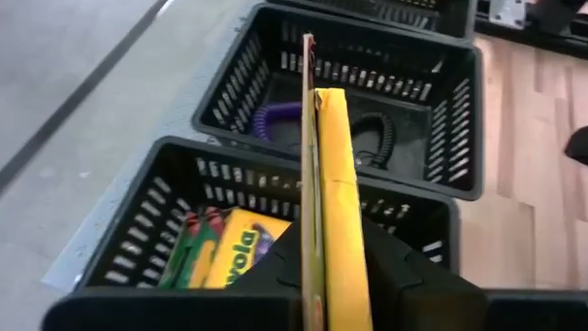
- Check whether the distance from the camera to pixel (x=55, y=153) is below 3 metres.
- Yes
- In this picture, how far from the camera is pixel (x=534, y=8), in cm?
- Estimated at 47.0 centimetres.
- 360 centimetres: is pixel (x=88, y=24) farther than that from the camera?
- No
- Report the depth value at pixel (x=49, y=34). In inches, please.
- About 66.6 inches.
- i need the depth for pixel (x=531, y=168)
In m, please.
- Close to 0.374 metres.
